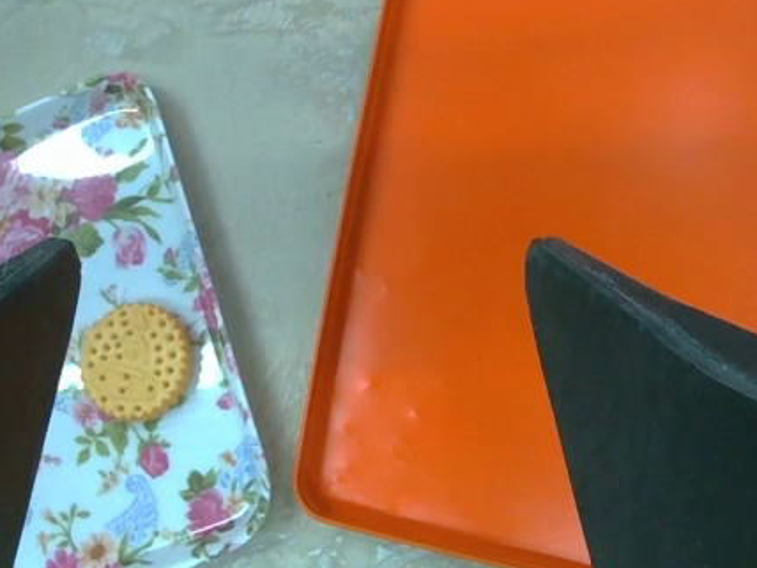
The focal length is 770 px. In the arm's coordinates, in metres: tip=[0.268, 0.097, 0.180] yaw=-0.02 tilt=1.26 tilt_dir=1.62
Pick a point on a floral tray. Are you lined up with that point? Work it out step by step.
Floral tray: at (151, 498)
Going straight down, the gripper lands at: (402, 360)
Gap right in the image ≈ -0.102 m
Gap up in the image ≈ -0.051 m
Image right, in the arm's axes = (cos(yaw), sin(yaw)) = (cos(-0.02), sin(-0.02)) = (1.000, -0.020)
Image up, in the arm's axes = (-sin(yaw), cos(yaw)) = (0.020, 1.000)
Move = gap right × image right + gap up × image up = -0.102 × (1.000, -0.020) + (-0.051) × (0.020, 1.000) = (-0.103, -0.049) m
Target = tip + move = (0.268, 0.097) + (-0.103, -0.049) = (0.165, 0.048) m
Distance to move = √((-0.103)² + (-0.049)²) = 0.114 m
Lined up (within 0.02 m)? 0.114 ≥ 0.02, so no
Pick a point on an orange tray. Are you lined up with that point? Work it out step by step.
Orange tray: at (634, 92)
Going straight down, the gripper lands at: (402, 360)
Gap right in the image ≈ 0.102 m
Gap up in the image ≈ 0.106 m
Image right, in the arm's axes = (cos(yaw), sin(yaw)) = (cos(-0.02), sin(-0.02)) = (1.000, -0.020)
Image up, in the arm's axes = (-sin(yaw), cos(yaw)) = (0.020, 1.000)
Move = gap right × image right + gap up × image up = 0.102 × (1.000, -0.020) + 0.106 × (0.020, 1.000) = (0.104, 0.104) m
Target = tip + move = (0.268, 0.097) + (0.104, 0.104) = (0.372, 0.201) m
Distance to move = √(0.104² + 0.104²) = 0.147 m
Lined up (within 0.02 m)? 0.147 ≥ 0.02, so no
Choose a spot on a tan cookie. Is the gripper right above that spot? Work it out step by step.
Tan cookie: at (135, 349)
Going straight down, the gripper lands at: (402, 360)
Gap right in the image ≈ -0.106 m
Gap up in the image ≈ 0.006 m
Image right, in the arm's axes = (cos(yaw), sin(yaw)) = (cos(-0.02), sin(-0.02)) = (1.000, -0.020)
Image up, in the arm's axes = (-sin(yaw), cos(yaw)) = (0.020, 1.000)
Move = gap right × image right + gap up × image up = -0.106 × (1.000, -0.020) + 0.006 × (0.020, 1.000) = (-0.106, 0.008) m
Target = tip + move = (0.268, 0.097) + (-0.106, 0.008) = (0.162, 0.105) m
Distance to move = √((-0.106)² + 0.008²) = 0.106 m
Lined up (within 0.02 m)? 0.106 ≥ 0.02, so no
